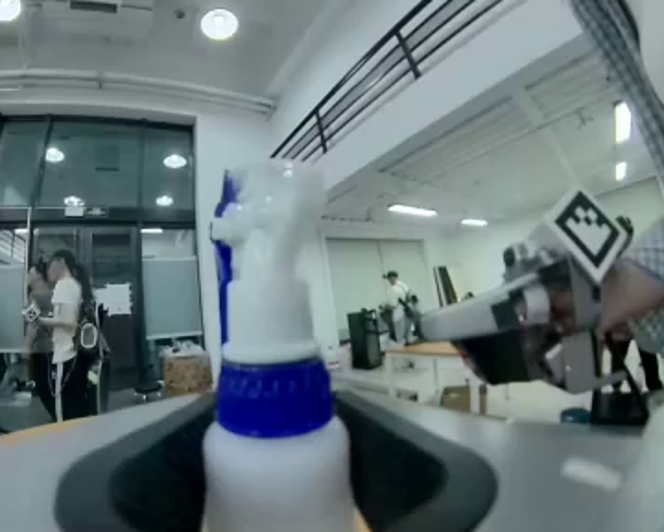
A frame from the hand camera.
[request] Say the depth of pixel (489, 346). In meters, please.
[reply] 0.24 m
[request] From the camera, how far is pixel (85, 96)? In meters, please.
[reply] 2.31 m
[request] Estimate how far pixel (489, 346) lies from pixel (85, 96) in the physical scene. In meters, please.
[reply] 4.42 m
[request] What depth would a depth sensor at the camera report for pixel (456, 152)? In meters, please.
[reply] 2.53 m
